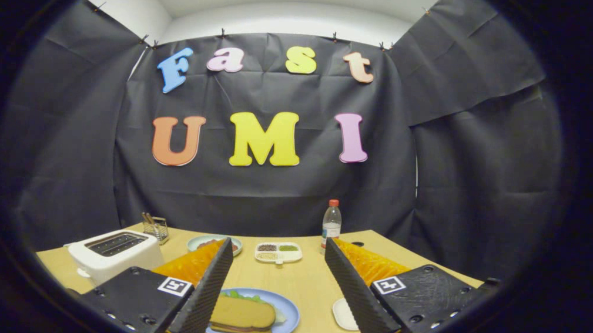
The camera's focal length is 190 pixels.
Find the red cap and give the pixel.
(334, 204)

